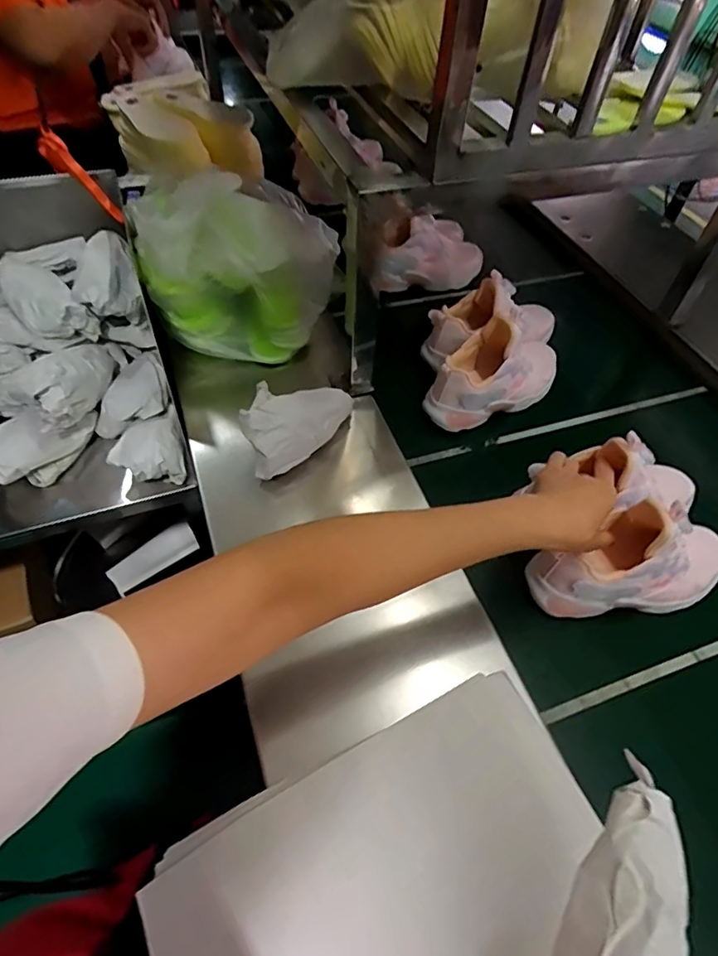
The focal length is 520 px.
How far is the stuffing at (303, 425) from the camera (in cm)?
59.5
